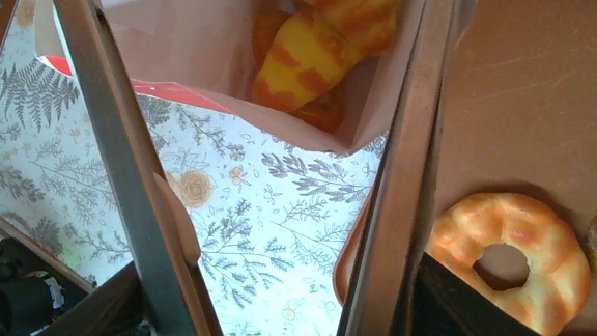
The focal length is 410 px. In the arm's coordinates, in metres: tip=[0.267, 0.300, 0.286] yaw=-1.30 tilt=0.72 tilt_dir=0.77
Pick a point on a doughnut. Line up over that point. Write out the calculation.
Doughnut: at (483, 220)
Going straight down, the gripper lands at: (280, 263)
Offset right in the image ≈ 0.061 m
Offset up in the image ≈ -0.009 m (measured in the arm's xy plane; from this camera angle, the point appears above the landing spot)
Image right, in the arm's axes = (cos(yaw), sin(yaw)) = (cos(-1.30), sin(-1.30)) = (0.267, -0.964)
Image up, in the arm's axes = (-sin(yaw), cos(yaw)) = (0.964, 0.267)
Move = offset right × image right + offset up × image up = 0.061 × (0.267, -0.964) + (-0.009) × (0.964, 0.267) = (0.008, -0.061) m
New position = tip + move = (0.267, 0.300) + (0.008, -0.061) = (0.275, 0.239) m
Distance to move = √(0.008² + (-0.061)²) = 0.062 m
Lined up before the move (within 0.02 m)? 0.062 ≥ 0.02, so no
